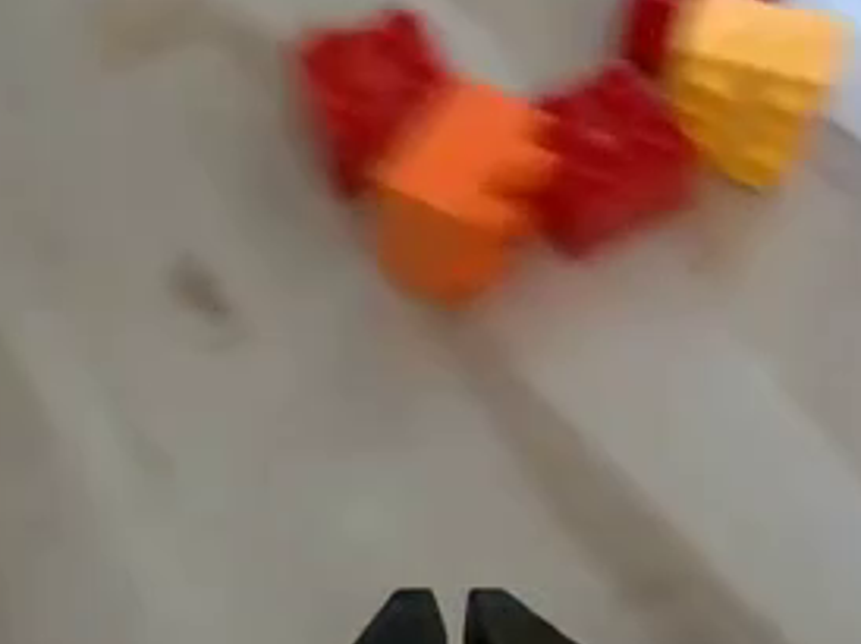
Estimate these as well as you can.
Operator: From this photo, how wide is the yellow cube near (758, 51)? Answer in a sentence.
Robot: The yellow cube near (758, 51) is approximately 32 mm in width.
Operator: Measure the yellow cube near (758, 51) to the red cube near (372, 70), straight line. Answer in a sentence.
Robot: Measured point to point, the yellow cube near (758, 51) and the red cube near (372, 70) are 80 mm apart.
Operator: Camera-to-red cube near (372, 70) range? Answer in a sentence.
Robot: From where the picture was taken, the red cube near (372, 70) is about 222 mm away.
